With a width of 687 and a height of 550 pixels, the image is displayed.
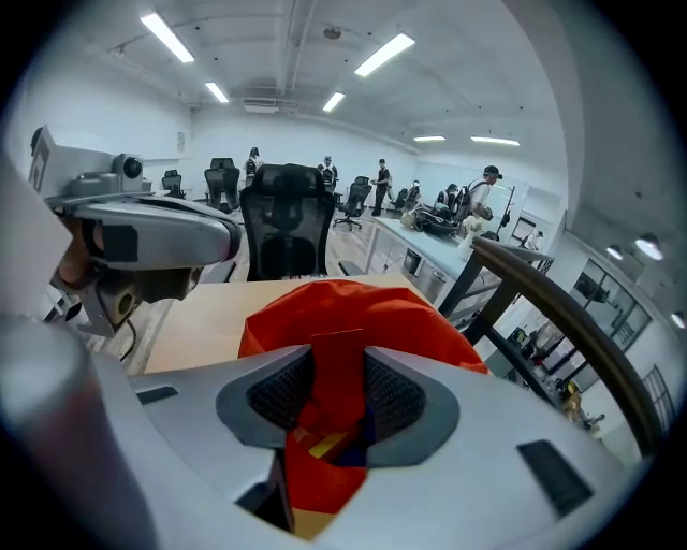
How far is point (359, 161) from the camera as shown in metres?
4.621

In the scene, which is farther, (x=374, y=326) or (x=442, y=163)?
(x=442, y=163)

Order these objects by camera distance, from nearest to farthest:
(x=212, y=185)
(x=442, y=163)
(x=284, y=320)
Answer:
(x=284, y=320)
(x=212, y=185)
(x=442, y=163)

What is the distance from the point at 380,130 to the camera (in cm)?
422.0

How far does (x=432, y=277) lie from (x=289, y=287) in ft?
8.076

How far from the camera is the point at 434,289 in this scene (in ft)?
6.837

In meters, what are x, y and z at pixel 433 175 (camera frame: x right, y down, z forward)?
(3.182, -3.199, 4.621)

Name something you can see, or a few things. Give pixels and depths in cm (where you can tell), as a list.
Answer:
- red block (337, 388): 9.7 cm
- blue block (360, 438)
- yellow block (329, 443)

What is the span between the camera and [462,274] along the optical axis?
0.513m

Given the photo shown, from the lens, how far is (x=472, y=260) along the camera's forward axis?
1.537 feet

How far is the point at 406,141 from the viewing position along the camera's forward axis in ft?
14.955

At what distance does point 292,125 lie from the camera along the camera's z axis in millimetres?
3598

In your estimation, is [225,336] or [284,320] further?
[225,336]

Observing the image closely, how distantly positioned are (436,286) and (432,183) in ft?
14.554

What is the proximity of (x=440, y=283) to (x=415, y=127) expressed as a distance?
5606 mm

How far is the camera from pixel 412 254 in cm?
213.6

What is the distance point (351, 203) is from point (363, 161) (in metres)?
2.676

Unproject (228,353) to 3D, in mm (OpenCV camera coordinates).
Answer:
(-232, 176, 274)
